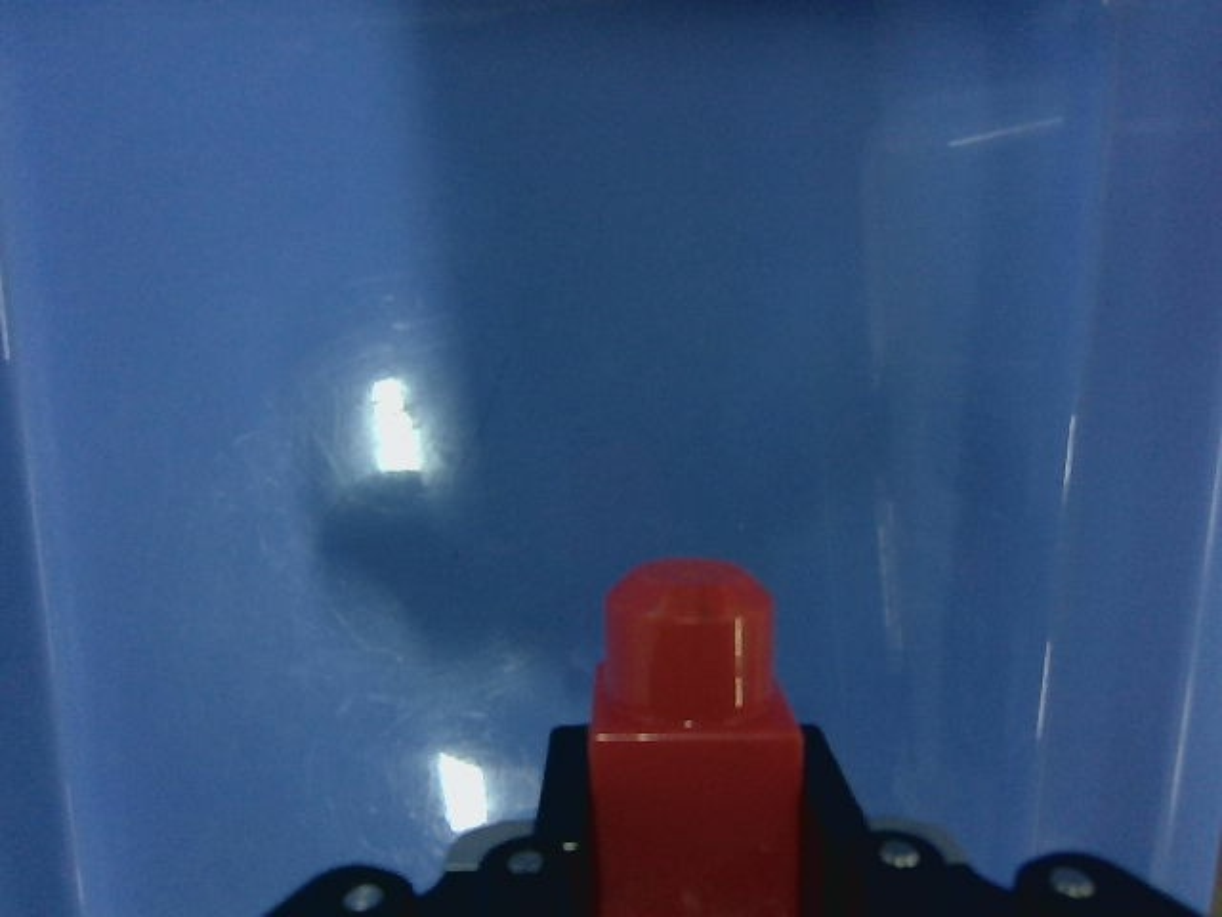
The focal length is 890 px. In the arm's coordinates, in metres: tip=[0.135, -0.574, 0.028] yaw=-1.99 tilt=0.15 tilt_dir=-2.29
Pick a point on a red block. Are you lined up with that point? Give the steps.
Red block: at (692, 765)
Going straight down, the gripper lands at: (652, 703)
Offset right in the picture ≈ -0.005 m (measured parallel to the ground, though from here the point appears right of the landing spot)
Offset up in the picture ≈ 0.018 m (measured parallel to the ground, though from here the point appears below the landing spot)
Picture right, in the arm's axes = (cos(yaw), sin(yaw)) = (cos(-1.99), sin(-1.99)) = (-0.407, -0.913)
Picture up, in the arm's axes = (-sin(yaw), cos(yaw)) = (0.913, -0.407)
Move = offset right · picture right + offset up · picture up = -0.005 · (-0.407, -0.913) + 0.018 · (0.913, -0.407) = (0.018, -0.003) m
Target = tip + move = (0.135, -0.574) + (0.018, -0.003) = (0.153, -0.577) m
Distance to move = √(0.018² + (-0.003)²) = 0.018 m
Lined up (within 0.02 m)? 0.018 < 0.02, so yes
